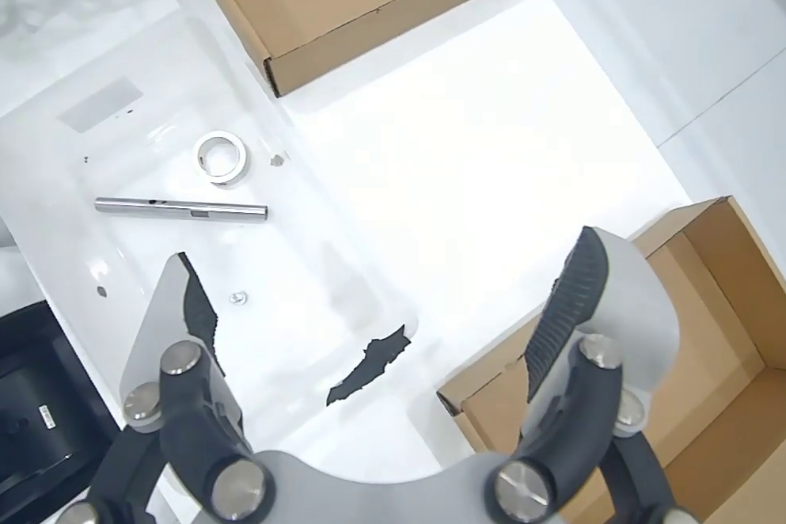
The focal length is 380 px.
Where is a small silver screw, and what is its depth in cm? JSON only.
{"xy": [521, 491], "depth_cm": 5.6}
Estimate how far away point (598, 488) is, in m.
0.356
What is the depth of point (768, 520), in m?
0.318
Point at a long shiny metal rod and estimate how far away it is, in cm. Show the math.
Location: (106, 203)
Opposite edges: (94, 204), (267, 214)
Size in pixels = sqrt((267 - 94)**2 + (214 - 204)**2) = 173 px
Real size ~ 15.5 cm
Distance from the camera = focal length * real size / size in pixels = 380 * 15.5 / 173 = 34.0 cm
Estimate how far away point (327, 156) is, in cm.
37.5
